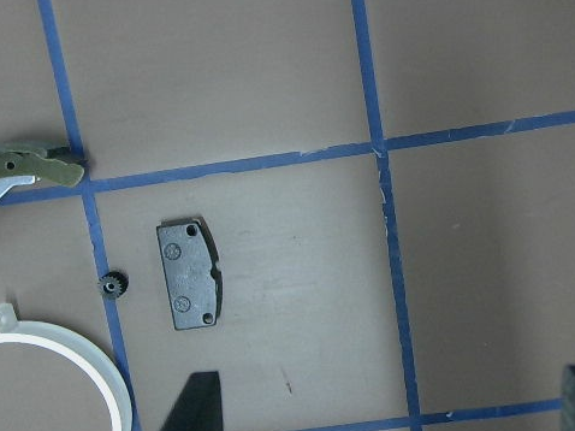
Q1. Is the small black bearing gear less than 80 centimetres from the gripper's fingertips?
[1] Yes
[2] No
A1. 1

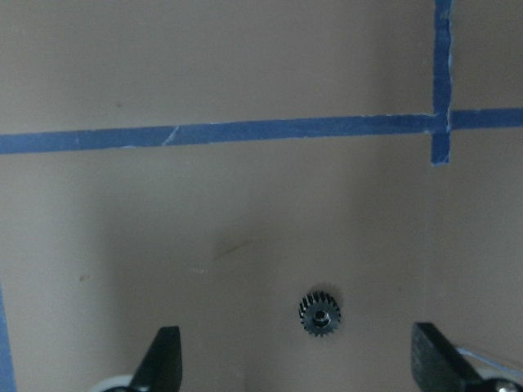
Q2. Is the small black bearing gear less than 6 centimetres from the gripper's fingertips?
[1] No
[2] Yes
A2. 2

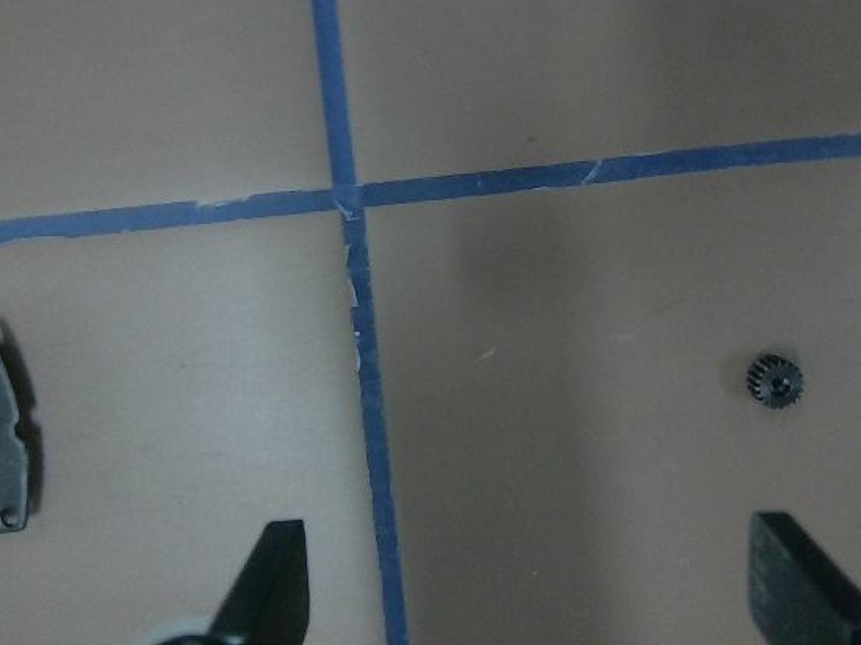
Q3. Is the small black bearing gear less than 10 centimetres from the gripper's fingertips?
[1] Yes
[2] No
A3. 2

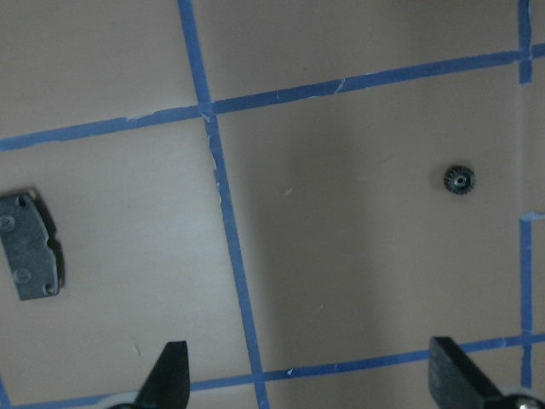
Q4. Is the small black bearing gear less than 40 centimetres from the gripper's fingertips?
[1] Yes
[2] No
A4. 1

